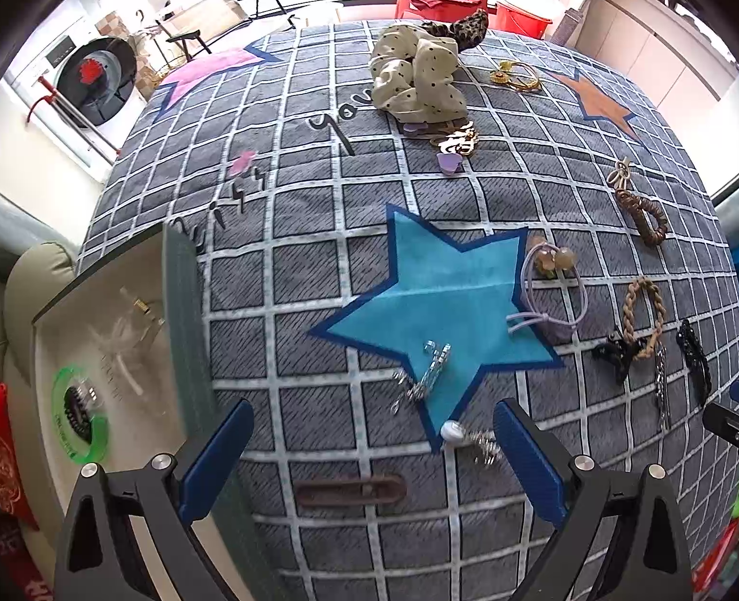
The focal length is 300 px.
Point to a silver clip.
[430, 374]
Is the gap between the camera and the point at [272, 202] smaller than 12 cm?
No
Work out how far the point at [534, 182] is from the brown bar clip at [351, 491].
Approximately 22 cm
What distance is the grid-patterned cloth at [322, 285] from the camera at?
Approximately 16 cm
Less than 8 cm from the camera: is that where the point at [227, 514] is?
No
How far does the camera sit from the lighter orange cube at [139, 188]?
No lighter orange cube visible
